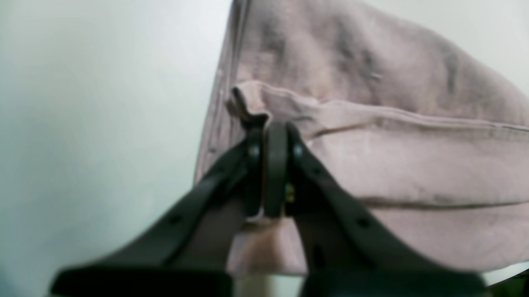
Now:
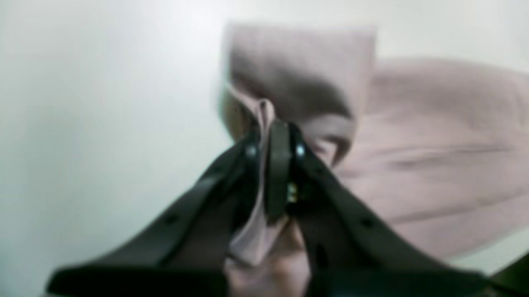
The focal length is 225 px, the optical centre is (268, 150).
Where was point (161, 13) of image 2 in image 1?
out of view
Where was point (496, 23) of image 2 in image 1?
out of view
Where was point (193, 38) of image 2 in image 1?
out of view
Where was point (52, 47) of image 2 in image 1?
out of view
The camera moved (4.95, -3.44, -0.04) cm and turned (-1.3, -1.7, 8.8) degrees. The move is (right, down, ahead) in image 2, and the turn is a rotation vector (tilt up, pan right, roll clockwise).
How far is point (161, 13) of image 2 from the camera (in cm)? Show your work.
In image 1: out of view, so can't triangulate
Estimated depth: about 12.2 cm
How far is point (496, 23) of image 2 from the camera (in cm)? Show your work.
In image 1: out of view, so can't triangulate
Estimated depth: about 19.5 cm
